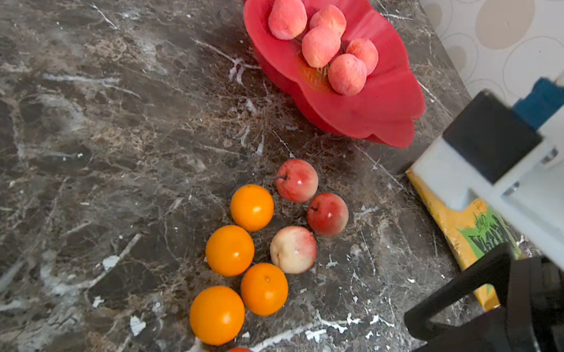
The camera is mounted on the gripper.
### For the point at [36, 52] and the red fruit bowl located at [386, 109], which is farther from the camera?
red fruit bowl located at [386, 109]

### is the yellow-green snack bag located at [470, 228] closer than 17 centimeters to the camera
No

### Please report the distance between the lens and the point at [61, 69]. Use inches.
9.9

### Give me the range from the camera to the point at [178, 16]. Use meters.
0.339

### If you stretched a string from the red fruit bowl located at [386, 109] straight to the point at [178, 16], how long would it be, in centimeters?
24.9

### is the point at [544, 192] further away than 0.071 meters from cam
Yes

